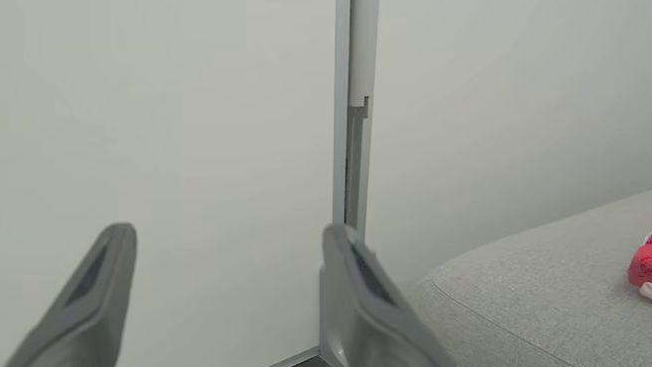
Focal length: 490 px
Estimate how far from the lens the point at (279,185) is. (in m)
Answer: Close to 0.712 meters.
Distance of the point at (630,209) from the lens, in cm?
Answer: 71.7 centimeters or so.
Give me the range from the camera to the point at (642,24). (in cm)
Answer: 119.6 centimeters.
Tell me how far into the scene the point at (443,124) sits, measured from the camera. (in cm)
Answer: Estimated at 89.3 centimeters.
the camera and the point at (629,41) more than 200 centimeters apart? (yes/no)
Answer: no
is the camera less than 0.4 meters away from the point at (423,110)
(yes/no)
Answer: no
